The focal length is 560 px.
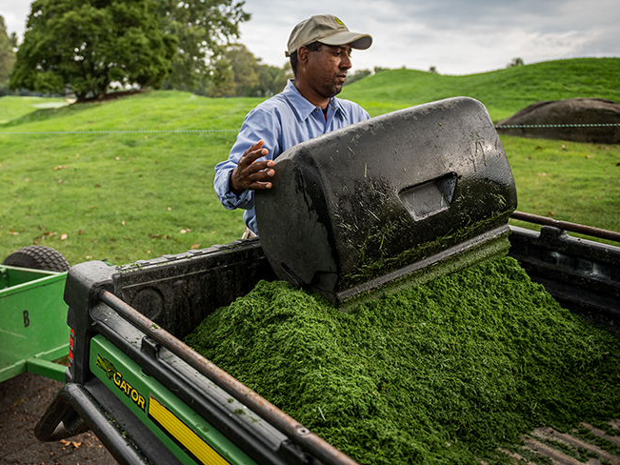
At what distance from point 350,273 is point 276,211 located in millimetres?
410

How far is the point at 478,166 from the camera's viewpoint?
2501mm

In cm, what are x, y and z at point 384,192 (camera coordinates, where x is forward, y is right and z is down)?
(222, 29, -16)

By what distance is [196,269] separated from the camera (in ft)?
8.44

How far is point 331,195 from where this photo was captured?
2.11m

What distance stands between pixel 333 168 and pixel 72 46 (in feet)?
80.1

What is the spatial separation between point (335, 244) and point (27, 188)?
1068 cm

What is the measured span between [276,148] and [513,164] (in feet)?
28.3

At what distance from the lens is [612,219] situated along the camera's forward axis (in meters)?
7.30

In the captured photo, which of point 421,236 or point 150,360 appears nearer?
point 150,360

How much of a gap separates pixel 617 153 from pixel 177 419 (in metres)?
11.0

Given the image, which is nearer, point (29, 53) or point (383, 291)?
point (383, 291)

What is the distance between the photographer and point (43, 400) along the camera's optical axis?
397 cm

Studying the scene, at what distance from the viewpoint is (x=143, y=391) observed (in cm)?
197

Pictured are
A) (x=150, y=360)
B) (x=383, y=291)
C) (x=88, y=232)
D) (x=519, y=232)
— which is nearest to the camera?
(x=150, y=360)

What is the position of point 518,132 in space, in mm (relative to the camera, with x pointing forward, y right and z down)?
(12407, 4602, -2193)

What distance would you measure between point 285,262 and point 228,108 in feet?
54.3

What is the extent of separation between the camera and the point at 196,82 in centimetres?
3161

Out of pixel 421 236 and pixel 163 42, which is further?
pixel 163 42

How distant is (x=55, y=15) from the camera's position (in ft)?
75.4

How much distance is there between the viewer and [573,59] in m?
17.7

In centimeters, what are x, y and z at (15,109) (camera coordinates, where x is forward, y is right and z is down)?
(3796, -1986, -832)

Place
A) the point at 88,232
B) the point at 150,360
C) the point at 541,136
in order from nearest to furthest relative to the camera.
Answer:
the point at 150,360
the point at 88,232
the point at 541,136
